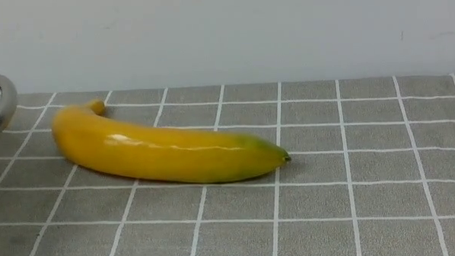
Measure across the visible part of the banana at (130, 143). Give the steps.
Actual size ≈ 16.0 cm
Endpoints: (52, 125), (265, 174)
Size in pixels = √((265 - 52)² + (174 - 125)²) = 219 px
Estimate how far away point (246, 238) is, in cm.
40.8
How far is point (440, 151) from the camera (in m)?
0.482
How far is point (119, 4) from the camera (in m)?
0.562
